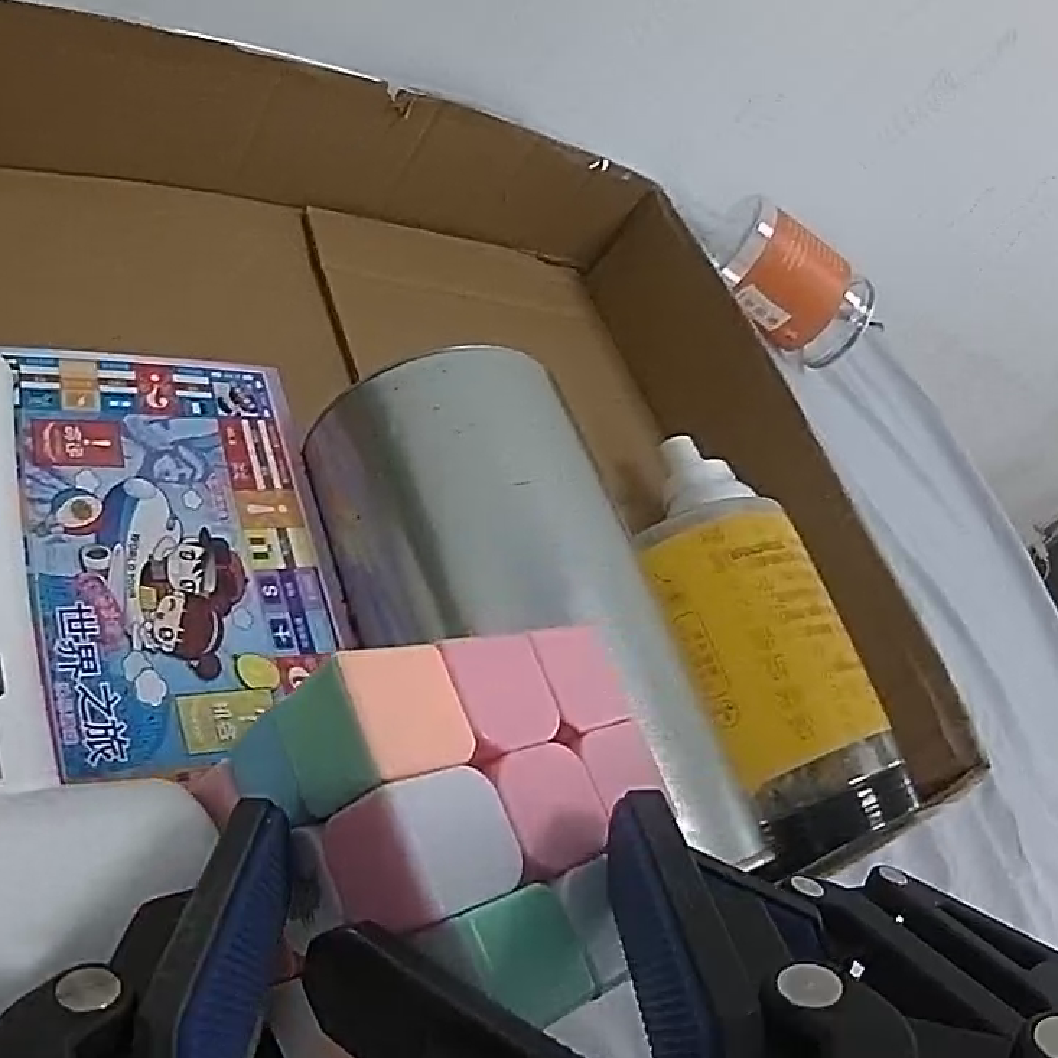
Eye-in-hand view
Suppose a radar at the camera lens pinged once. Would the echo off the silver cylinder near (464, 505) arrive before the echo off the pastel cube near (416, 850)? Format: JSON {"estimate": "no"}
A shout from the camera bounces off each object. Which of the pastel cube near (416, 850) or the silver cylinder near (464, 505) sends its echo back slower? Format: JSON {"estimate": "the silver cylinder"}
